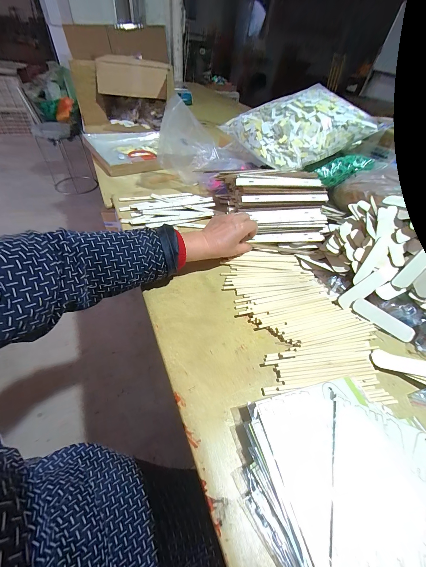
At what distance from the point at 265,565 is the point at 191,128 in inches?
29.17

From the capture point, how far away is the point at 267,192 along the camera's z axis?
0.500 meters

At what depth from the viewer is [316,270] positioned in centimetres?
46.4

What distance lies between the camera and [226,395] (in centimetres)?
29.9

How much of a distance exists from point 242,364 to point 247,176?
406mm

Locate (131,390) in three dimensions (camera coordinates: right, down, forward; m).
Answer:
(-0.347, 0.454, 0.955)

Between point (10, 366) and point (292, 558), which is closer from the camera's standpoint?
point (292, 558)

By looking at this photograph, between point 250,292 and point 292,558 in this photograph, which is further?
point 250,292

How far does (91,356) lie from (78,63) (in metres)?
1.156

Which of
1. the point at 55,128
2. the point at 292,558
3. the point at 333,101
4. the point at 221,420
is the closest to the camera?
the point at 292,558

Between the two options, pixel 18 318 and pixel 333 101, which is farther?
pixel 333 101

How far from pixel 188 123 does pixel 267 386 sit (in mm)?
592

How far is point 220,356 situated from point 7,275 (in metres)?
0.266

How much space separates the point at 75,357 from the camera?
1.012m

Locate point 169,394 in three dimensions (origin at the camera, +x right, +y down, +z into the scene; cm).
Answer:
(-18.4, 46.8, 94.9)

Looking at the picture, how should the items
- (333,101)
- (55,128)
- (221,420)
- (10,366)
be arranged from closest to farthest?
(221,420) < (333,101) < (10,366) < (55,128)

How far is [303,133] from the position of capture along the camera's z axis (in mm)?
579

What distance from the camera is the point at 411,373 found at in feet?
1.089

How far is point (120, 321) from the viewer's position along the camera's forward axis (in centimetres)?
113.2

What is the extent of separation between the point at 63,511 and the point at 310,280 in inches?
20.08

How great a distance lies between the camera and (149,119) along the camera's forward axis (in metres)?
1.041

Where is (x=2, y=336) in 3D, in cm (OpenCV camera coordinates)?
(-20.0, 5.1, 21.4)

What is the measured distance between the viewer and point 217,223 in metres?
0.419
